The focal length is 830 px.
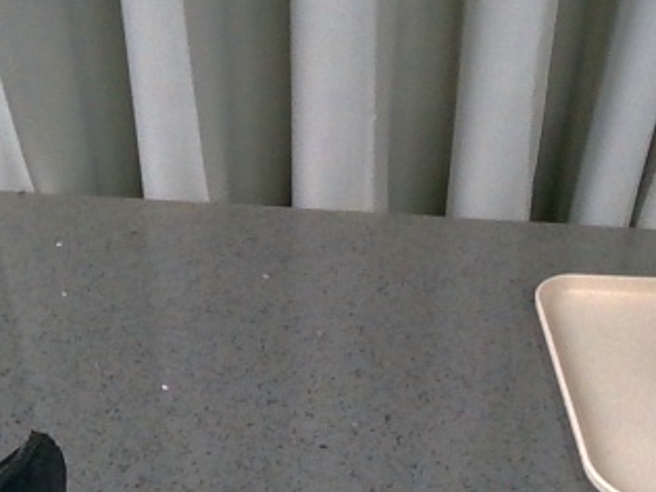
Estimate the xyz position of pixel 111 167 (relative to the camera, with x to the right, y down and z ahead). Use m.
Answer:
(-0.197, -0.070, 0.758)

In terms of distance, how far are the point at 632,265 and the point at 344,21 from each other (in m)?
0.285

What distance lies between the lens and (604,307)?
1.911 feet

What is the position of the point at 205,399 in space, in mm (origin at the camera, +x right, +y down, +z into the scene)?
(-72, 90, 485)

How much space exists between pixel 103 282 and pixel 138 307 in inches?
1.78

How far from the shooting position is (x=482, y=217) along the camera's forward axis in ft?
2.354

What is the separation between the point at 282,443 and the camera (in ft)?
1.487

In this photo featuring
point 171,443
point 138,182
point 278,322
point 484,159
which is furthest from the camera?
point 138,182

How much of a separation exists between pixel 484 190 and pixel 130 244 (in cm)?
29.5

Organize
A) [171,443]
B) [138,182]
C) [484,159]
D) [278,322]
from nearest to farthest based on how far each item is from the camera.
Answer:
[171,443]
[278,322]
[484,159]
[138,182]

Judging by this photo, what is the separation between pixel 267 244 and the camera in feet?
2.154

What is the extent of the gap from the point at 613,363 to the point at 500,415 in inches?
3.83

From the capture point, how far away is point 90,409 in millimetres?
473

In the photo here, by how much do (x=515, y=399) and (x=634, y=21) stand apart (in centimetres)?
30.3

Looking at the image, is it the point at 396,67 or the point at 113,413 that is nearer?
the point at 113,413

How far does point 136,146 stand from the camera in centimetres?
73.5

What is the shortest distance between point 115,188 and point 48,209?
0.078 metres

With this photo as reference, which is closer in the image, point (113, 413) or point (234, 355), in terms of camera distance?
point (113, 413)

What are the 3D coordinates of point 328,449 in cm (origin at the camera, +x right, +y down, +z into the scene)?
(0.0, 11.1, 44.9)

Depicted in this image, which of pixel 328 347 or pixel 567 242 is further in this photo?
pixel 567 242

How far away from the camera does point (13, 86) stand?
0.664 m

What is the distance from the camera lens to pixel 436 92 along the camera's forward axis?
69.5cm

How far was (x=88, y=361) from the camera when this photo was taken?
514 mm
